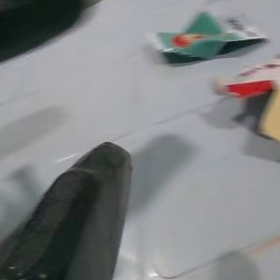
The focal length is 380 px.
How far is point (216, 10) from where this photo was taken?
32.0cm

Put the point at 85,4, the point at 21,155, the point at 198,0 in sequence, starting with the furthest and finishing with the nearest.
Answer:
the point at 198,0, the point at 21,155, the point at 85,4

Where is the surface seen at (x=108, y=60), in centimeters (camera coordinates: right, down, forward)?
(-2.7, -7.2, 34.8)

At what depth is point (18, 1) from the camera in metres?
0.14

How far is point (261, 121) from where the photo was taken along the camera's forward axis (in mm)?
215

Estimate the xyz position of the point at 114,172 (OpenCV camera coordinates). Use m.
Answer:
(-0.006, 0.007, 0.088)

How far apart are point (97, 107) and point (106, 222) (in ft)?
0.69

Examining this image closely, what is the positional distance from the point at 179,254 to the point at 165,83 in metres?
0.15

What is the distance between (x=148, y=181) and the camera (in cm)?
20.4

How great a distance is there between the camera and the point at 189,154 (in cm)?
21.1

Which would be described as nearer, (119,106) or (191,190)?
(191,190)

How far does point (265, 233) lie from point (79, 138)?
0.476 ft

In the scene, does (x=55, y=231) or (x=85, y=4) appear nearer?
(x=55, y=231)

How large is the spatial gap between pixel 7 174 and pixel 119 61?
0.14m

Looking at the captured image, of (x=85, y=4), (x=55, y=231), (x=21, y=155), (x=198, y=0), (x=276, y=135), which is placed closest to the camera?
(x=55, y=231)

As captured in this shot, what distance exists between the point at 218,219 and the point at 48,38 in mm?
104

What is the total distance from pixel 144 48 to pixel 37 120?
11.6 centimetres

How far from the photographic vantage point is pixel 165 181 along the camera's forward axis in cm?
20.0

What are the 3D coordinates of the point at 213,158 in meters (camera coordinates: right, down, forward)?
(0.040, 0.010, 0.203)

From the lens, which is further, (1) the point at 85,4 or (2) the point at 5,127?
(2) the point at 5,127

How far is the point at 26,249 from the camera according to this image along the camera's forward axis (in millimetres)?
63

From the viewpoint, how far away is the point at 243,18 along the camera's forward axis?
316 millimetres

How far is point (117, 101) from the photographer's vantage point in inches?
11.20
